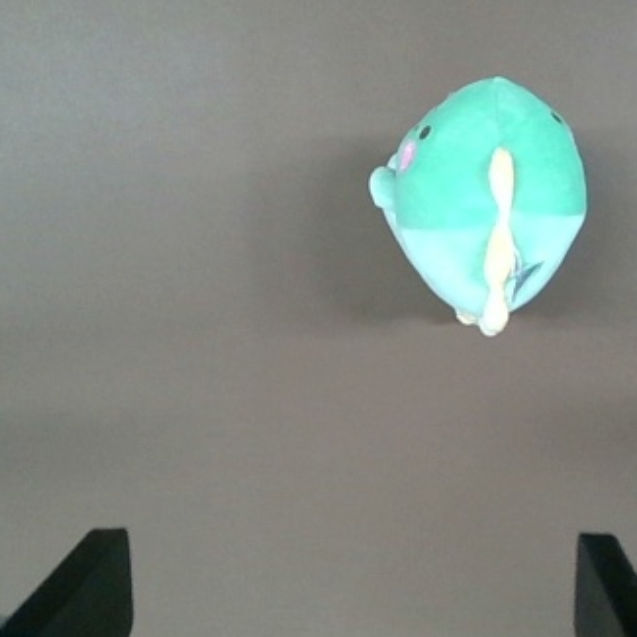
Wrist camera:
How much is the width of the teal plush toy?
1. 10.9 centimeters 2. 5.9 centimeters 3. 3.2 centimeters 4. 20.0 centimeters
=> 1.
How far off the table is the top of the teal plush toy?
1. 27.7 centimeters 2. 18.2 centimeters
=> 2.
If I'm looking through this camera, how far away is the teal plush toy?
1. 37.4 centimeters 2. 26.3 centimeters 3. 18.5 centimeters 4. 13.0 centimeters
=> 1.
